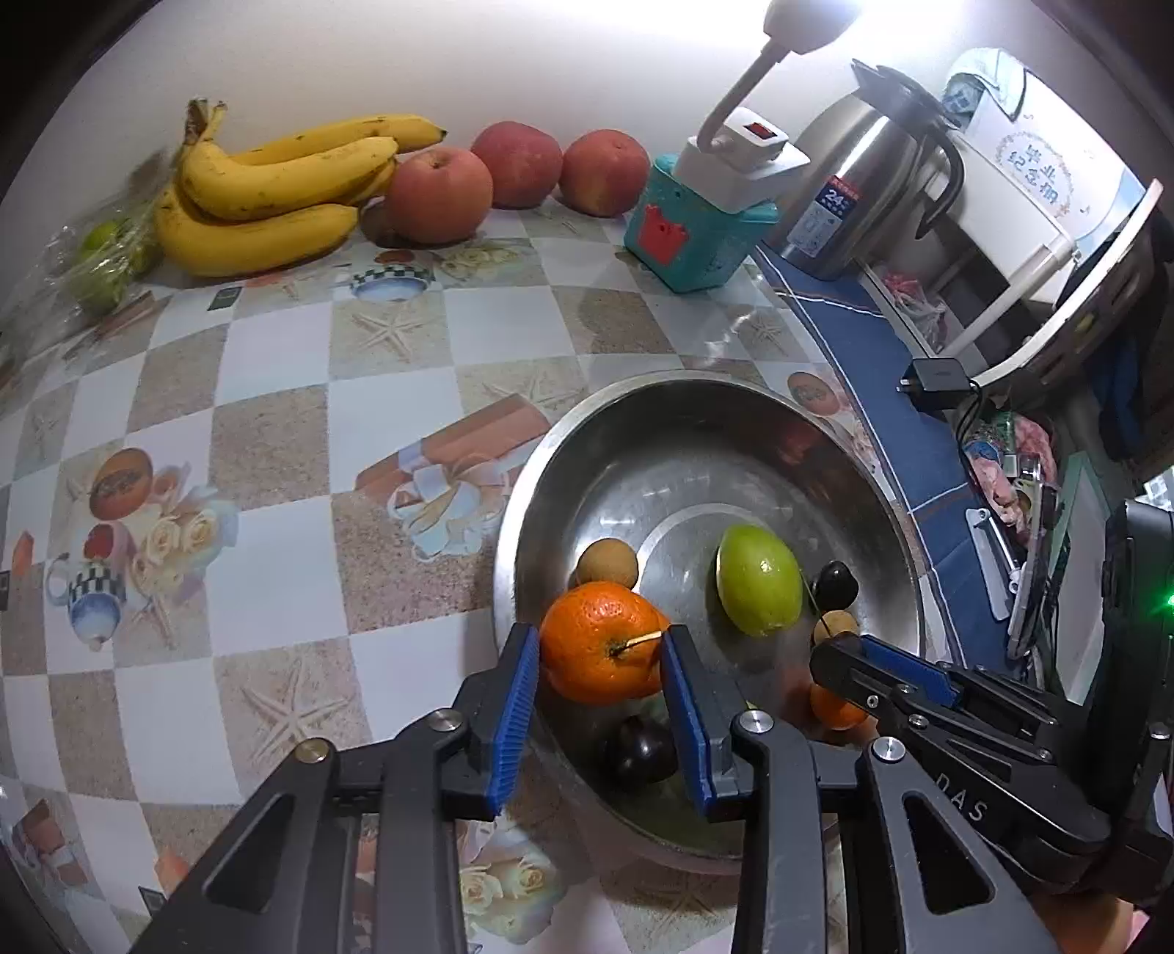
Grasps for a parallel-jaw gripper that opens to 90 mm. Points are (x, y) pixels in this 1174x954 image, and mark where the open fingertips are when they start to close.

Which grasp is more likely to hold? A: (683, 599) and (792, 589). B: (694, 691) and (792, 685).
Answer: A

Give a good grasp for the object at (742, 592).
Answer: [[661, 562], [805, 627]]

